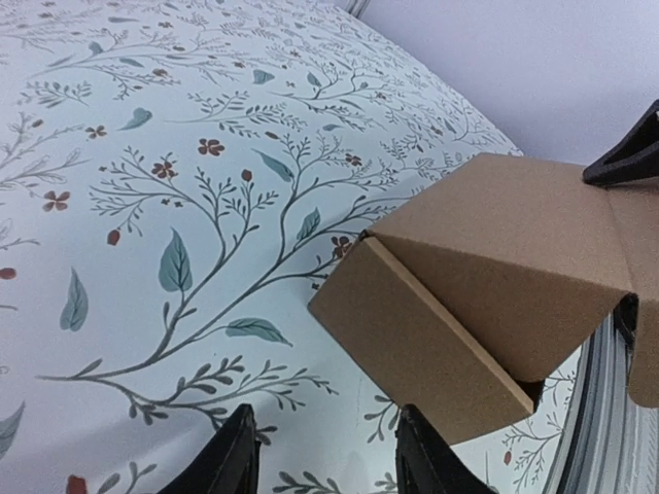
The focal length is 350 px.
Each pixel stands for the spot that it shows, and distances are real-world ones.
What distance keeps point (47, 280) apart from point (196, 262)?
0.064m

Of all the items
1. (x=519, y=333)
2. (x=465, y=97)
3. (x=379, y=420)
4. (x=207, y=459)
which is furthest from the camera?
(x=465, y=97)

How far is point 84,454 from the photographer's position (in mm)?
78

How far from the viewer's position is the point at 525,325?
9.3cm

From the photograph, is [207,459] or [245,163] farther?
[245,163]

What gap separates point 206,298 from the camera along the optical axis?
135 mm

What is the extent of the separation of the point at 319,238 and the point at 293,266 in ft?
0.086

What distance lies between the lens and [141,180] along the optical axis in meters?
0.155

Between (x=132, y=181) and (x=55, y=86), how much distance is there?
4.26 inches

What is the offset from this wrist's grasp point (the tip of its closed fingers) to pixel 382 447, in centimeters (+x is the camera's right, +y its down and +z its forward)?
(2.2, 3.1, 3.3)

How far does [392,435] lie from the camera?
13.0 centimetres

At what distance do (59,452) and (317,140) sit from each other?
0.235 metres

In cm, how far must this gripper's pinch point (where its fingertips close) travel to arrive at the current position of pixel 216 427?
4.2

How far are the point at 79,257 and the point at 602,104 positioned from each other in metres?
0.720

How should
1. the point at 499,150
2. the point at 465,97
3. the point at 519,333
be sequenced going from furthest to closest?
the point at 465,97 > the point at 499,150 > the point at 519,333

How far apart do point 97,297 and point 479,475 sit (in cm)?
18.5

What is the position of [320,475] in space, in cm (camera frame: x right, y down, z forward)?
(-0.2, 8.5, 10.8)

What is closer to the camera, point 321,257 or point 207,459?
point 207,459

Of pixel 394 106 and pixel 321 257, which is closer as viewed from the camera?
pixel 321 257

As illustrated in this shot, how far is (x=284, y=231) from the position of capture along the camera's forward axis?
0.177 meters

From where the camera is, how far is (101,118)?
16.7 cm

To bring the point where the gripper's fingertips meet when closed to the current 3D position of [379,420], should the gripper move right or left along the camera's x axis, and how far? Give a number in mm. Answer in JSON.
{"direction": "right", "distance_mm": 22}

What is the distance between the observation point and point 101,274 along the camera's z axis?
0.119 metres

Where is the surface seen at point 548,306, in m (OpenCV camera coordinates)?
(0.063, 0.019, 0.086)

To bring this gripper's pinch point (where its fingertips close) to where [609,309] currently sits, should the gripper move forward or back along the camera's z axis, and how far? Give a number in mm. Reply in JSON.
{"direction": "back", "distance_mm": 17}

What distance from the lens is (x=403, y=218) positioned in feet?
0.413

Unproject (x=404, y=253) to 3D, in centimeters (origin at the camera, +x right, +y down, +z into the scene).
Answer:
(2.5, 0.4, 11.3)
